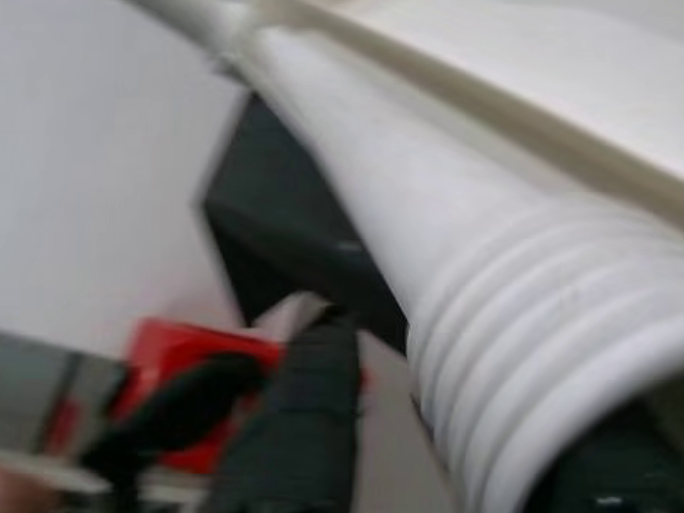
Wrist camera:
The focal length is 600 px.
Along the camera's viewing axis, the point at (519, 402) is 6.3 centimetres out.
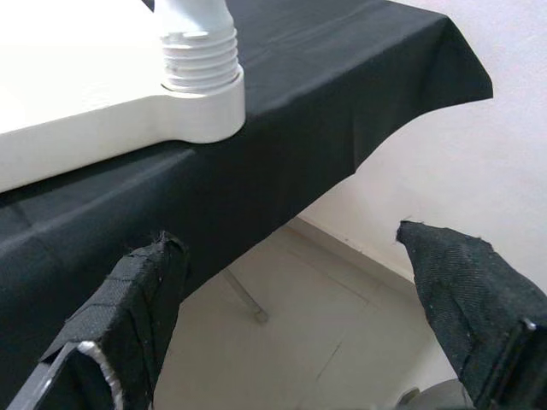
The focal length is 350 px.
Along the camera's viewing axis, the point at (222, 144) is 24.0 centimetres out.
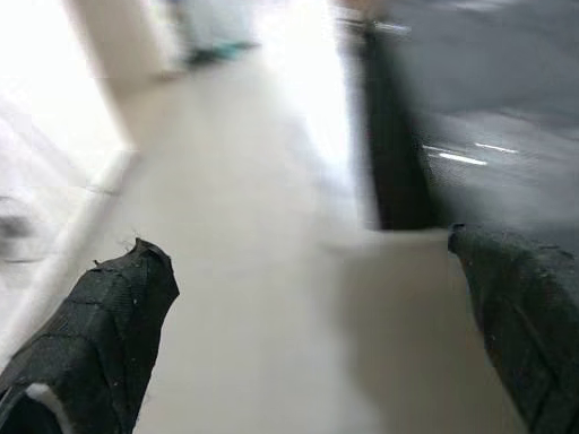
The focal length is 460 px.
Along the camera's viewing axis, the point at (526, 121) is 41.1 centimetres out.
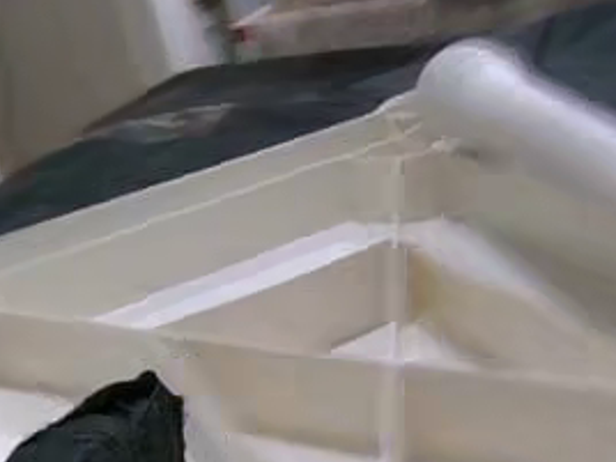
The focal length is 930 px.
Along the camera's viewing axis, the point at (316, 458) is 24.1 centimetres out.
